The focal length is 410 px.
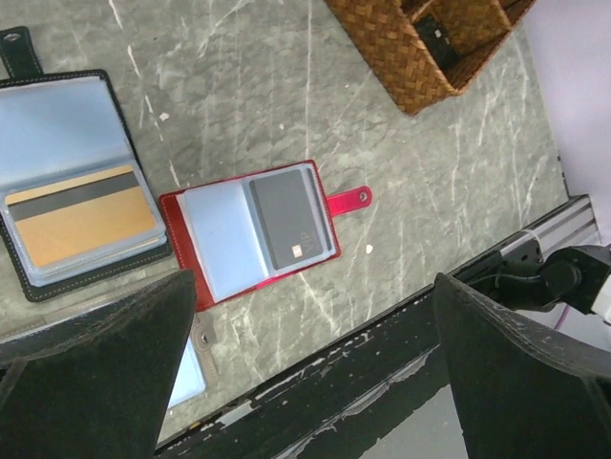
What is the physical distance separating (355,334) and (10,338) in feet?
0.989

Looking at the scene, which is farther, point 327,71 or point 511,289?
point 511,289

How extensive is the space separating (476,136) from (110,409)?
1.868ft

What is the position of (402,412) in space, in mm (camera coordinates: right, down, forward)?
(110, 206, 457)

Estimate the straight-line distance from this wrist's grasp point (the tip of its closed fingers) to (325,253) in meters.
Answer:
0.261

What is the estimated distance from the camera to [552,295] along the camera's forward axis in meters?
0.459

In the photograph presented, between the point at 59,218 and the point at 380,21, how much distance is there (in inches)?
13.56

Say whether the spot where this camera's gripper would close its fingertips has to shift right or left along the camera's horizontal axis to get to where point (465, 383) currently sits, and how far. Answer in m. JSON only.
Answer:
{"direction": "right", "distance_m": 0.042}

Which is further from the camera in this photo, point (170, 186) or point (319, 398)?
point (319, 398)

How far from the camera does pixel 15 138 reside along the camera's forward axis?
0.977 feet

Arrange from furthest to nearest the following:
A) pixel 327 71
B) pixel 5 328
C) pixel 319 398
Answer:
pixel 327 71, pixel 319 398, pixel 5 328

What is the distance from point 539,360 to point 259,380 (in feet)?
1.130

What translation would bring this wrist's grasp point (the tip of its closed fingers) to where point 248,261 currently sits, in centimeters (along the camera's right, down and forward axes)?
(-5.3, 1.0, 22.2)

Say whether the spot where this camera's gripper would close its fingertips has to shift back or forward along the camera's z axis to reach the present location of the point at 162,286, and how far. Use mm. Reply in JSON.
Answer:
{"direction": "back", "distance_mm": 24}

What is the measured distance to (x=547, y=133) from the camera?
646 mm

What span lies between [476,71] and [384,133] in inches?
4.86

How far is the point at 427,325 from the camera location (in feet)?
1.604

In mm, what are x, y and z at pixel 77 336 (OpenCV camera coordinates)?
(-48, 22, 89)

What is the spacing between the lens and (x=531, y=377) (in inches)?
2.94

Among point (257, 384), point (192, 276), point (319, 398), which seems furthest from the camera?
point (319, 398)

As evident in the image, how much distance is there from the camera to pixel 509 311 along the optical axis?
10.2cm

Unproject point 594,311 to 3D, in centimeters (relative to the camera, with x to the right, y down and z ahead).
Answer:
(31.5, 8.9, 42.7)

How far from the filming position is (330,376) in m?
0.421

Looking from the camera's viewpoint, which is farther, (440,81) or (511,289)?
(511,289)

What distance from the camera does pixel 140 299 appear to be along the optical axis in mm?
113

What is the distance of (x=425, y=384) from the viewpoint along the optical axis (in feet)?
1.563
